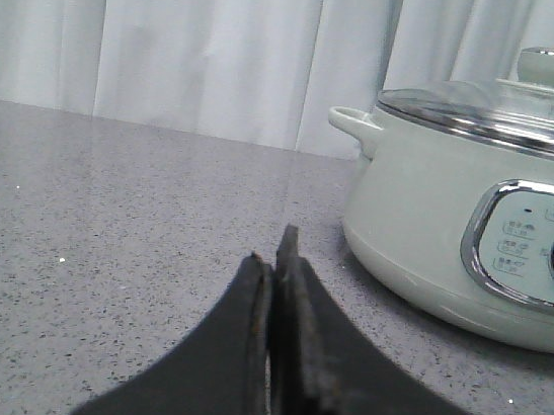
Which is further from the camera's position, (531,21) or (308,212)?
(531,21)

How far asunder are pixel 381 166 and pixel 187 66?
0.48m

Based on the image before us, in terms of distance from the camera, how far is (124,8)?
2.333 feet

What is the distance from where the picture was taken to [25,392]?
0.23m

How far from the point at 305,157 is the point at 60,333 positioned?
1.730ft

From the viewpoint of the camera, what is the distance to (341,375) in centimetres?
7.1

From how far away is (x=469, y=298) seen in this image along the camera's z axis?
0.31 meters

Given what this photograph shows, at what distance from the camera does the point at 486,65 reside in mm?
752

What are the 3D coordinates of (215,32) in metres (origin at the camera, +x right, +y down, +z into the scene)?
(-0.092, -0.261, 0.731)

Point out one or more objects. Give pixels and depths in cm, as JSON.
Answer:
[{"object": "round knob", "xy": [553, 68], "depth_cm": 35.3}, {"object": "pot", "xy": [483, 232], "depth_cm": 29.5}]

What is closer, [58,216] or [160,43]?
[58,216]

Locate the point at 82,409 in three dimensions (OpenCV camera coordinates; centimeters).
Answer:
(-2.2, 2.3, 5.9)

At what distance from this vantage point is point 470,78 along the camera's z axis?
2.468ft

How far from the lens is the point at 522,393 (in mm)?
288

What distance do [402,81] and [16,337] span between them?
636 millimetres

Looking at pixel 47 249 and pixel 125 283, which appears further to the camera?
pixel 47 249

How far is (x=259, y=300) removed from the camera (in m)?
0.11

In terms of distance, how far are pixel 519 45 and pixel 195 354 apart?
32.28 inches
